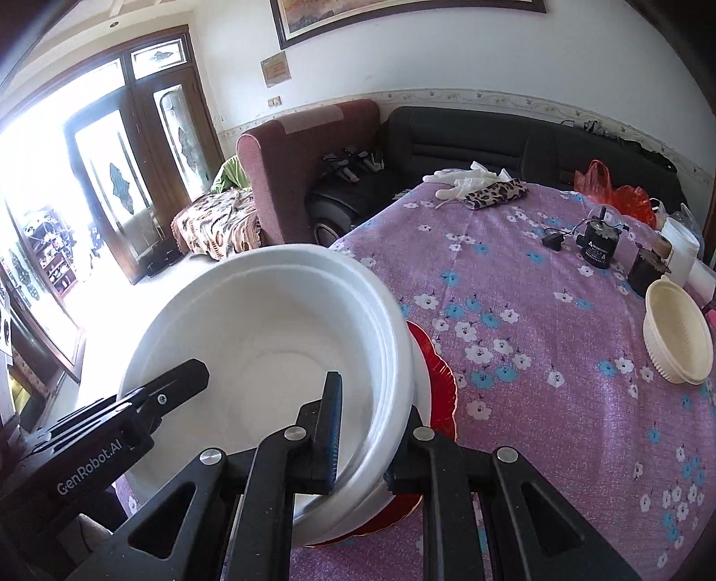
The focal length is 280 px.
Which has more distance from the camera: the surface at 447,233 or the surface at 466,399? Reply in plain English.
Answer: The surface at 447,233, by depth.
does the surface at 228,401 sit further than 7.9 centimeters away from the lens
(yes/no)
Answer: Yes
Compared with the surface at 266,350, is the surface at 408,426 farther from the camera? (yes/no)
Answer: No
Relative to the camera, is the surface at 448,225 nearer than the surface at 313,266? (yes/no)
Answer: No
